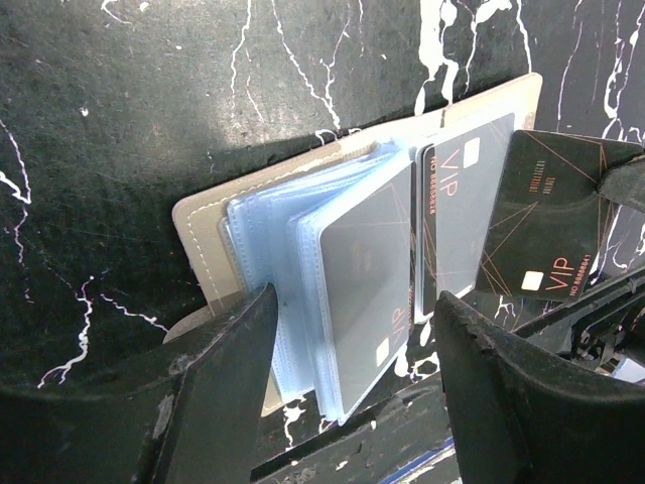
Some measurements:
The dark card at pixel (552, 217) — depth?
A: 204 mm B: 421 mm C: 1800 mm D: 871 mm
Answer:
A
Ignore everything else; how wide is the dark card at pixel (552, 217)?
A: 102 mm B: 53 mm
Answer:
B
